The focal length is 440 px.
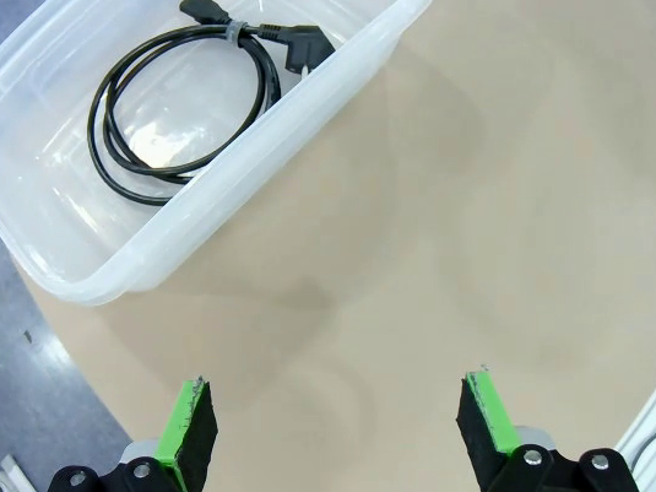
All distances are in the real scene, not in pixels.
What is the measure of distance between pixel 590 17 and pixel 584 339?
35.9cm

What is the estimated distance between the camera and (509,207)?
341 millimetres

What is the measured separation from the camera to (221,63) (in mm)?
352

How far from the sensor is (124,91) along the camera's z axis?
1.126 ft

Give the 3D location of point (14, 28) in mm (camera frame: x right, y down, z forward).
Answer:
(-1328, -930, 1380)

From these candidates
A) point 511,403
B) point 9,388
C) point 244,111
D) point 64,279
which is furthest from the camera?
point 9,388

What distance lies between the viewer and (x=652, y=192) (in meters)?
0.352

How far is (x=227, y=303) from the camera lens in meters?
0.318

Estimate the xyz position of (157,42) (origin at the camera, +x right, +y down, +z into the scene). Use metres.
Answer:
(-0.147, -0.176, 0.338)

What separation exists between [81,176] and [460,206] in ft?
1.015

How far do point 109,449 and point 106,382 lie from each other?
1.054 m

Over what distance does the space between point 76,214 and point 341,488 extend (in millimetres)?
294

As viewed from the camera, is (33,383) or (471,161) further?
(33,383)

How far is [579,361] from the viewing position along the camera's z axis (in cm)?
31.5

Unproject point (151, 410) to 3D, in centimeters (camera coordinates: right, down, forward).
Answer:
(-13.3, 12.2, 29.9)

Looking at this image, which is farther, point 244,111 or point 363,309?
point 244,111

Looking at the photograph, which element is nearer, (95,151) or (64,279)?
(64,279)

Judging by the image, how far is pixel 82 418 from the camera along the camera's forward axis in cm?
112.3

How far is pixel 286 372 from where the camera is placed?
0.309m

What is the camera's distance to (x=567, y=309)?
12.77 inches

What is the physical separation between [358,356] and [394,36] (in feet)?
0.747

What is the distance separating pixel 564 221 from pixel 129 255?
1.081 ft

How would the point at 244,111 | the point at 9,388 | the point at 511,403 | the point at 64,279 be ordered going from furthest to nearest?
the point at 9,388 > the point at 244,111 > the point at 511,403 > the point at 64,279
